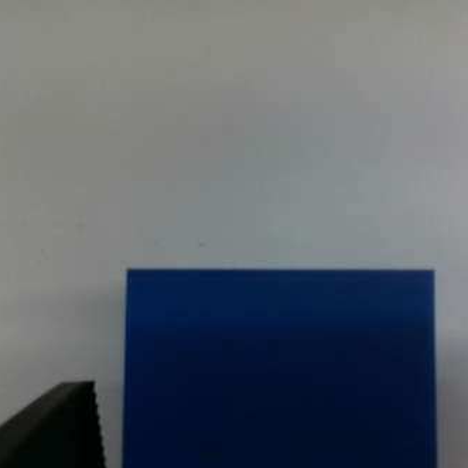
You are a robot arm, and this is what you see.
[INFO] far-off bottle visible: no
